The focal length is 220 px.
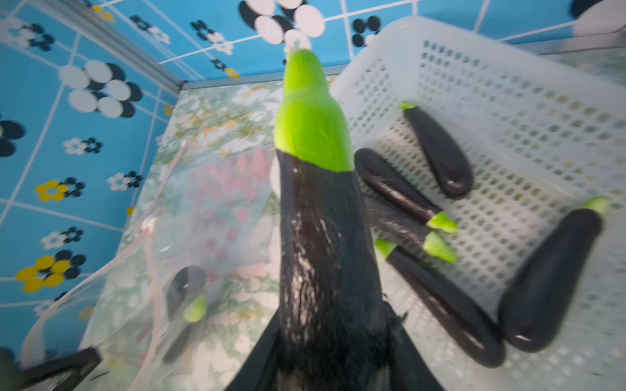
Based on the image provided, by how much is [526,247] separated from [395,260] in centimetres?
14.4

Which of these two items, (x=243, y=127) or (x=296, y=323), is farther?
(x=243, y=127)

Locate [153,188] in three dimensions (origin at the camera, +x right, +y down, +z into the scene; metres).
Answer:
(-0.425, -0.007, 0.538)

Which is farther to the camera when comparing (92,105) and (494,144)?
(92,105)

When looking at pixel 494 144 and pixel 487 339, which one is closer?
pixel 487 339

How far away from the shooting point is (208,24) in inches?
17.24

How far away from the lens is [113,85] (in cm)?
55.7

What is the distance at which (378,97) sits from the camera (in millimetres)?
332

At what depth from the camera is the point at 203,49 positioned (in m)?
0.504

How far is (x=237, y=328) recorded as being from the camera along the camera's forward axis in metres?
0.351

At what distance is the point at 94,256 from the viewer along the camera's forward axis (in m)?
0.567

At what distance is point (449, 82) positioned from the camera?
0.903 feet

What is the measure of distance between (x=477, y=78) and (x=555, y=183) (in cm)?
14.2

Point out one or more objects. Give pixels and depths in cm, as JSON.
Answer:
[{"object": "basket", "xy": [508, 84], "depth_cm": 22.1}, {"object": "eggplant", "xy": [318, 230], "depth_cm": 7.0}]

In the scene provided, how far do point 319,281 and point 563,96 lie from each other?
0.268 meters

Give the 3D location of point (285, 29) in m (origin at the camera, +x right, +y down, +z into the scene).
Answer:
(-0.076, -0.283, 0.408)

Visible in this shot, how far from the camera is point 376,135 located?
0.351m

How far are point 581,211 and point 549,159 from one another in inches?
2.24
